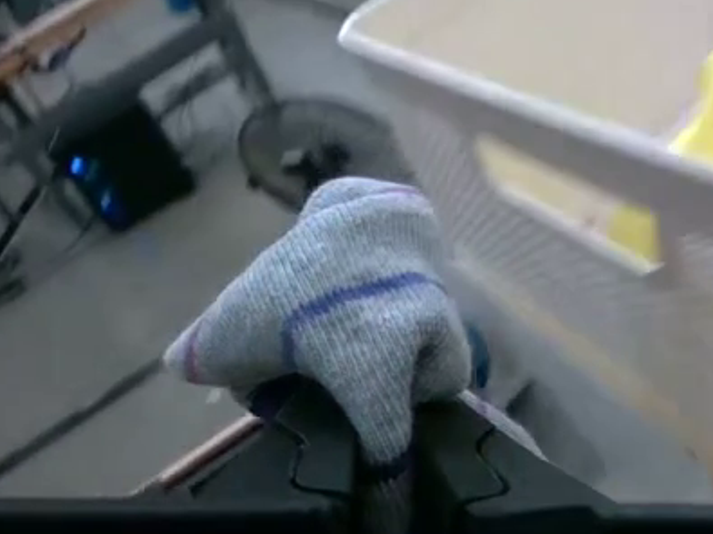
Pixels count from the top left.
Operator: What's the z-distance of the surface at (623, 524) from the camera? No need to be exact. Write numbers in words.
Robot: four centimetres
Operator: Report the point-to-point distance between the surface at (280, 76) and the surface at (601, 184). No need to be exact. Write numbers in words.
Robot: three hundred twenty-nine centimetres
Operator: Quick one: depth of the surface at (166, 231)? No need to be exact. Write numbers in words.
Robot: two hundred forty-five centimetres
